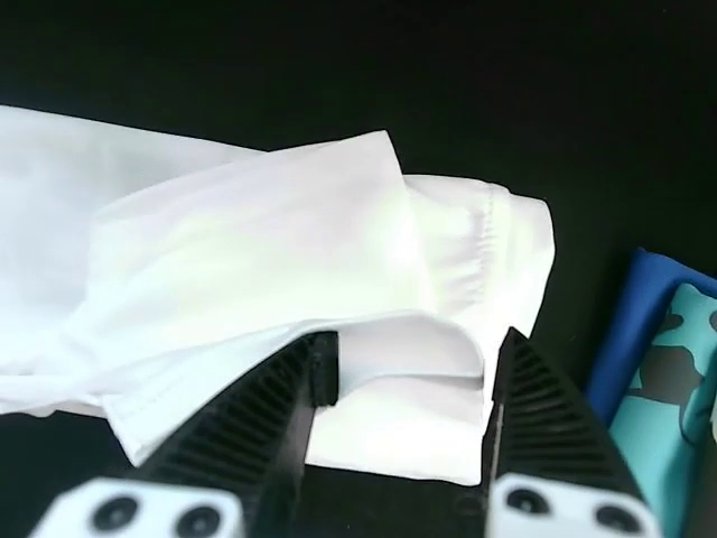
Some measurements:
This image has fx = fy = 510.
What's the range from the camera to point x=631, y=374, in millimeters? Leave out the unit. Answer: 197
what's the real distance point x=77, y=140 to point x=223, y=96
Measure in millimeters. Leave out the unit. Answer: 60
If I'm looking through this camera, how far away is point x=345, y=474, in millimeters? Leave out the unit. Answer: 206
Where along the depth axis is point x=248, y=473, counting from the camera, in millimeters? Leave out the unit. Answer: 86
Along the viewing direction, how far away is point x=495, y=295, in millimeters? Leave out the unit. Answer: 184
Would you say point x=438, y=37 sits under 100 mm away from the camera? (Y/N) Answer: N
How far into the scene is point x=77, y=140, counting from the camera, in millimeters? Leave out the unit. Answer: 203
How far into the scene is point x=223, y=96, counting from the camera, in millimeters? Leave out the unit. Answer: 211
